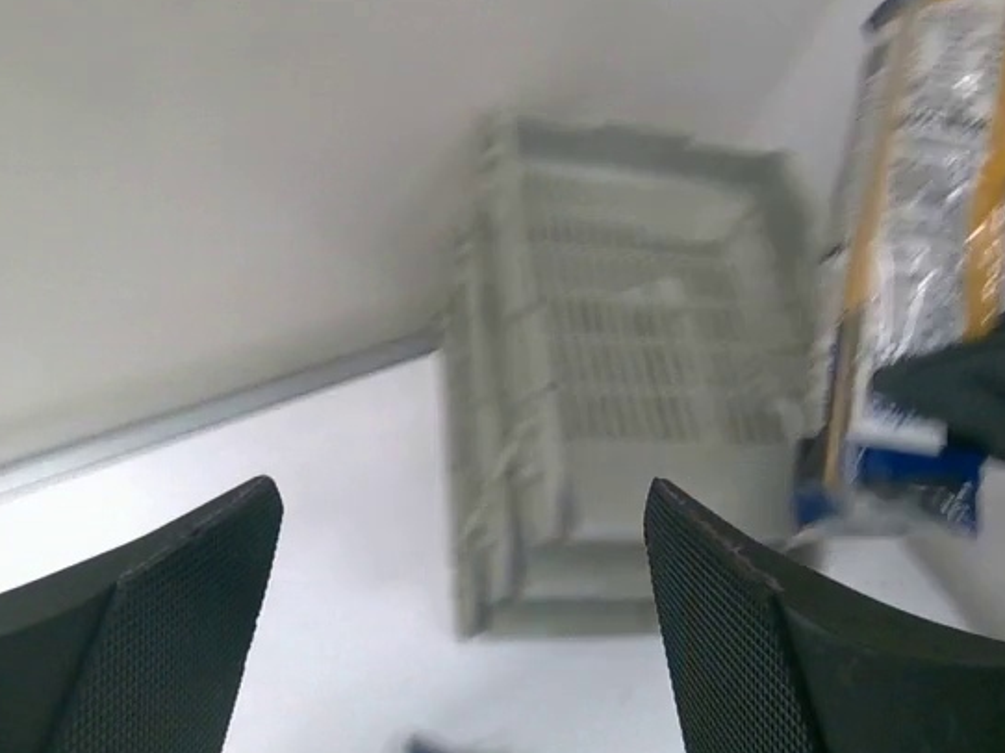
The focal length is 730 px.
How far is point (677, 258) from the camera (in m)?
0.548
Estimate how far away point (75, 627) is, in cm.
7.8
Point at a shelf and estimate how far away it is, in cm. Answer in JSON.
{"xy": [636, 347], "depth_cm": 49.3}
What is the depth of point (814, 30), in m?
0.636
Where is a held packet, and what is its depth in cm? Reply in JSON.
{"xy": [924, 217], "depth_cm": 30.9}
